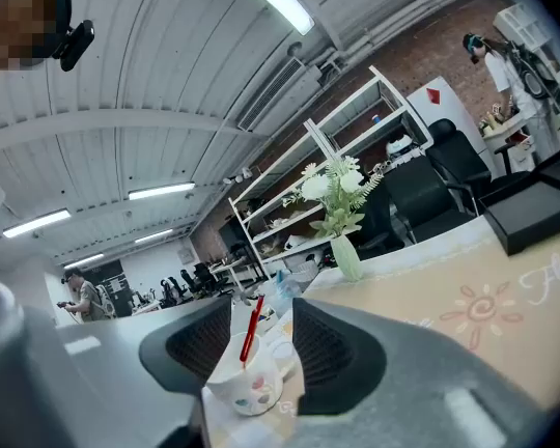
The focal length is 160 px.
**The surface at (317, 286) — depth?
A: 0.16 m B: 0.10 m C: 0.27 m D: 0.45 m**
D

**Find the depth of the surface at (194, 165).
A: 2.69 m B: 4.74 m C: 8.36 m**
A

**depth check: the surface at (172, 206) vs the surface at (161, 173), which is farther
A: the surface at (172, 206) B: the surface at (161, 173)**
A

**What is the Euclidean distance between the surface at (302, 127) and the surface at (317, 286)?
A: 2.66 m B: 1.65 m C: 1.02 m**
A

**How far is the surface at (302, 127) from where the picture was taken?
A: 6.44 m B: 10.58 m C: 3.92 m D: 2.38 m**
D

**Would the surface at (215, 287) be farther from the viewpoint than the surface at (142, 204)?
A: No B: Yes**
B

